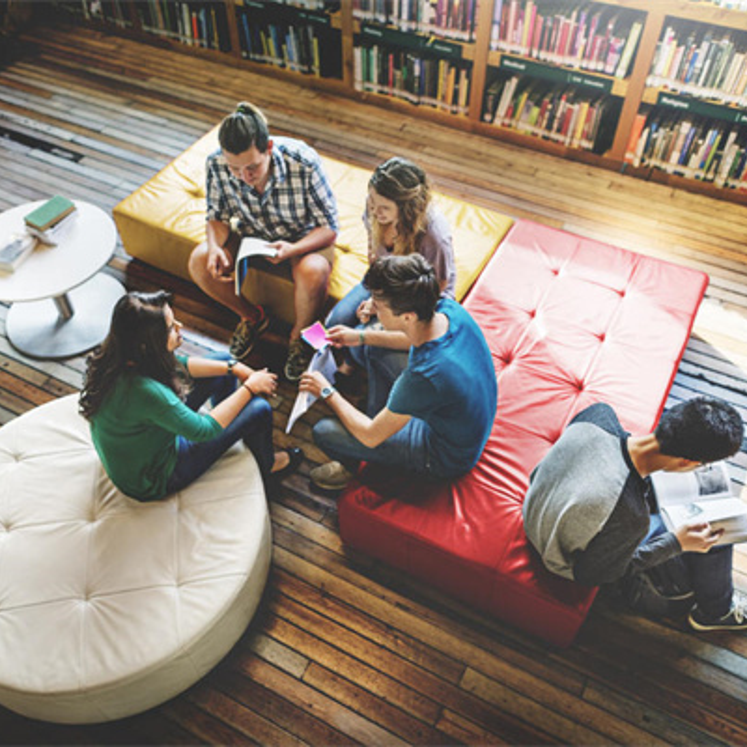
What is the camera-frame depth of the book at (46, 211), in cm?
317.2
